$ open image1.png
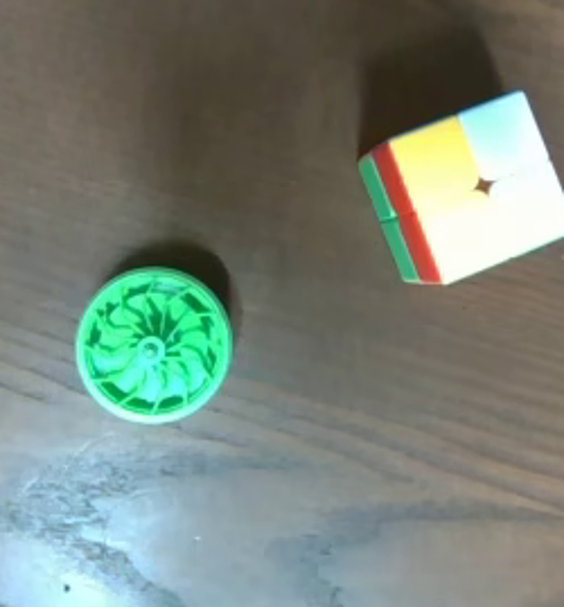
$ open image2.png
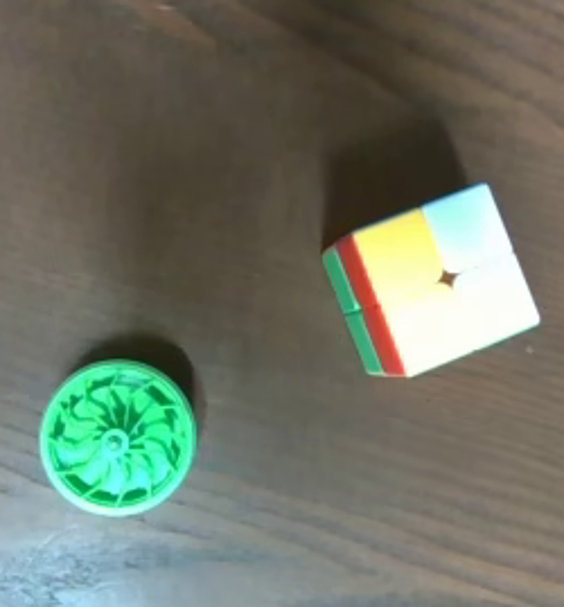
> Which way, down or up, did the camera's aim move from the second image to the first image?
Down
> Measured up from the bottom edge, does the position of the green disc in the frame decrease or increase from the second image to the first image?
Increase
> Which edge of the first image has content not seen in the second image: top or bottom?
Bottom
